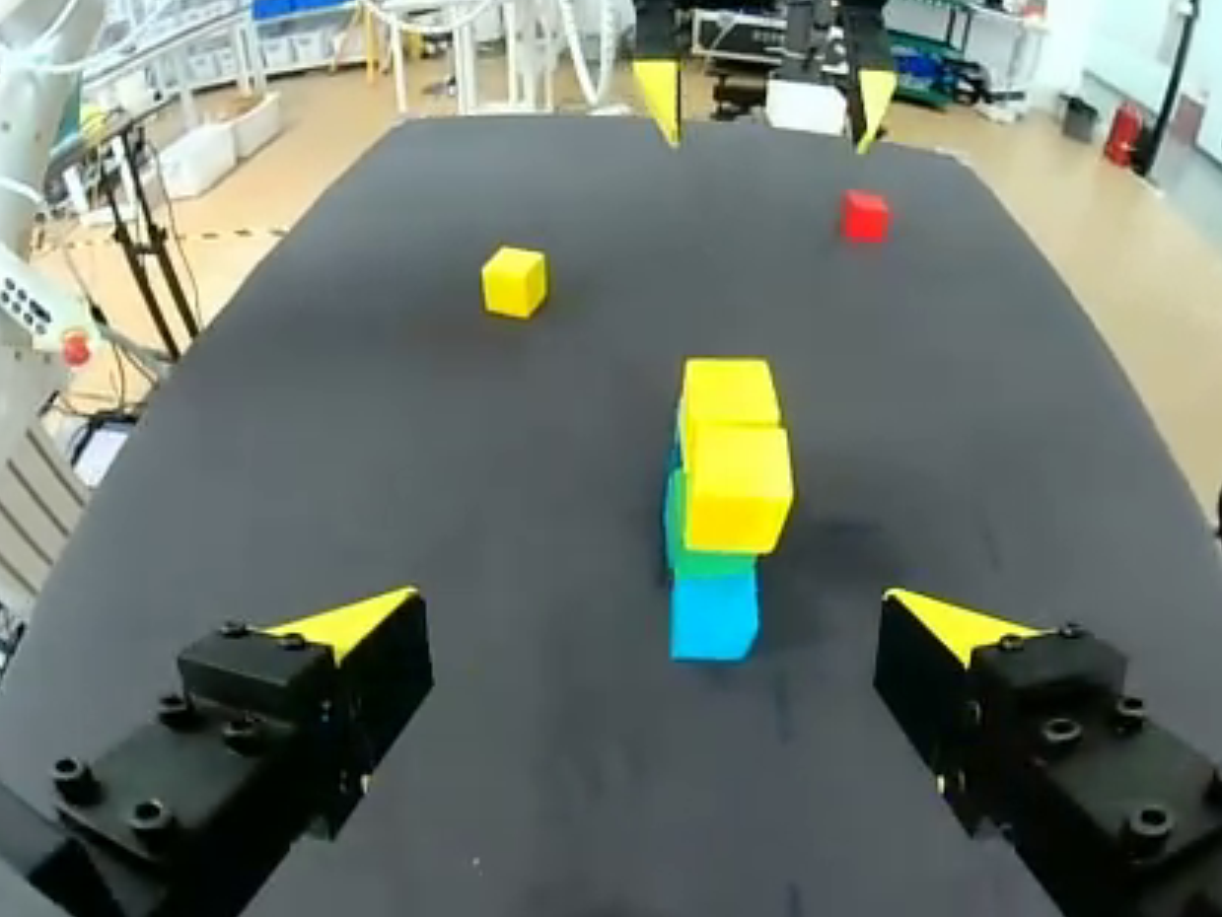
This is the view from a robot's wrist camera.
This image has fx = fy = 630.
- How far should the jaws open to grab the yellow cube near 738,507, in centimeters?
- roughly 3.1 cm
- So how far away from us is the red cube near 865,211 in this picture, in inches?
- Looks like 18.6 in.
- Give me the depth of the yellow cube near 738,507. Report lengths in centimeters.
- Estimated at 18.8 cm.
